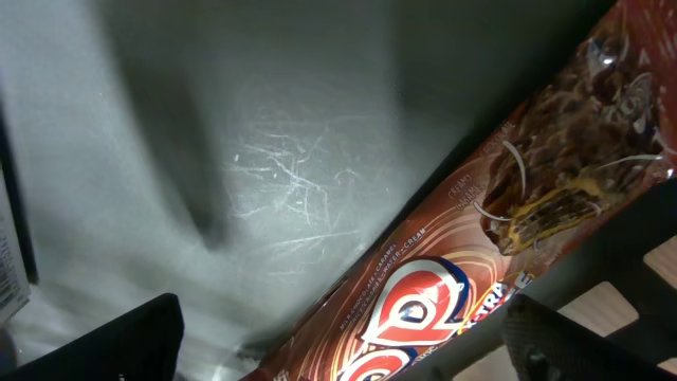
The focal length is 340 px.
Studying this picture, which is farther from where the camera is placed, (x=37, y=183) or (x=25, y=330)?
(x=25, y=330)

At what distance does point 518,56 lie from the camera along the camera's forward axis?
8.2 cm

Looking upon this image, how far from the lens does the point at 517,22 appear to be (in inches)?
3.08

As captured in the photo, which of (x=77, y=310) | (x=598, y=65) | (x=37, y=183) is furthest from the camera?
(x=77, y=310)

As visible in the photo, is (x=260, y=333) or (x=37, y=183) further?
(x=260, y=333)

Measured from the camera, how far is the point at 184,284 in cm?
12.0

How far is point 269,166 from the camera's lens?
0.317 feet

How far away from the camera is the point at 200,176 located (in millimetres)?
98

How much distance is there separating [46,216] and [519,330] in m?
0.140

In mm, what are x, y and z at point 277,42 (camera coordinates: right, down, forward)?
(-15, -34, 80)

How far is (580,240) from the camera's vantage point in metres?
0.095

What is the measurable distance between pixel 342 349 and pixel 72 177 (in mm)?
95

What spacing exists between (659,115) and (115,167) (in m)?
0.137

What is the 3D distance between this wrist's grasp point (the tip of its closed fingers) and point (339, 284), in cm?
2.3

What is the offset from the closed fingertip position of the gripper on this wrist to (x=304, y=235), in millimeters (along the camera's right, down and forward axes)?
(-11, -19, 14)

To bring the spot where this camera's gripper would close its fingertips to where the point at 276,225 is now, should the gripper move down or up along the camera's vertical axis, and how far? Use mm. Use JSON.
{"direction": "up", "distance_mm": 23}

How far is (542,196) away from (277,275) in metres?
0.084

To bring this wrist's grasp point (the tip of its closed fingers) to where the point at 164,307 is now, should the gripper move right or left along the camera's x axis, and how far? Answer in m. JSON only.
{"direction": "left", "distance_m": 0.047}

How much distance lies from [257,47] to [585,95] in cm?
7.6

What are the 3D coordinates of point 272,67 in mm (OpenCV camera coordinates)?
(-17, -30, 83)

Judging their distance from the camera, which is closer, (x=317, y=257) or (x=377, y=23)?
(x=377, y=23)

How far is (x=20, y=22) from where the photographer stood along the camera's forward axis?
76 millimetres

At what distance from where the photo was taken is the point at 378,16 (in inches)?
3.04

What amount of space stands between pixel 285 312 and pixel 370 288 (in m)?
0.041

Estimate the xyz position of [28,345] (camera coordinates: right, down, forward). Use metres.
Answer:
(-0.123, 0.061, 0.133)

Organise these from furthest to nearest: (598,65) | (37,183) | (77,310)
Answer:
(77,310) > (37,183) > (598,65)

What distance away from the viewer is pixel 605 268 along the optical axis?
3.96 inches
